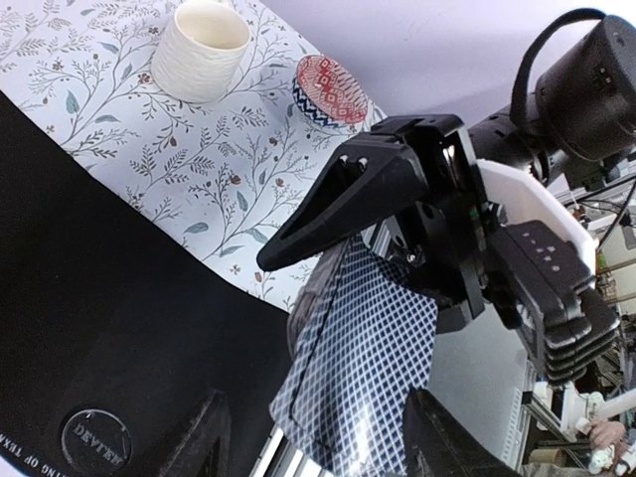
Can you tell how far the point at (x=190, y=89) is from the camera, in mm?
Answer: 334 mm.
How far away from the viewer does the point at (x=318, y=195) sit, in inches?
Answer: 6.5 in.
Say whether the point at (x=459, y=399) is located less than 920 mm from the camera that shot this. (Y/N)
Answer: Y.
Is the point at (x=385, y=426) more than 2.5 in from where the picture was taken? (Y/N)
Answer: Y.
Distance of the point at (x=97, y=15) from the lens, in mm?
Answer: 309 mm.
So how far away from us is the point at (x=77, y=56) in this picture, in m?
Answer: 0.283 m.
